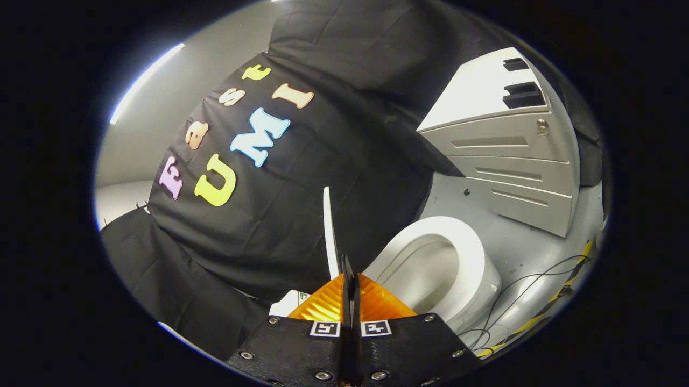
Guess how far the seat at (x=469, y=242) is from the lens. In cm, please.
~27.4 cm
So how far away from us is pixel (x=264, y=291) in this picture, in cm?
~91.9 cm
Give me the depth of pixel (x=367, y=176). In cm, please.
~104.9 cm
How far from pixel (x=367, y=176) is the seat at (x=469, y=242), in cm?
~82.6 cm
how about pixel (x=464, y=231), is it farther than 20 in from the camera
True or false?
False
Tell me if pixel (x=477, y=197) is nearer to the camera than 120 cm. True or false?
True
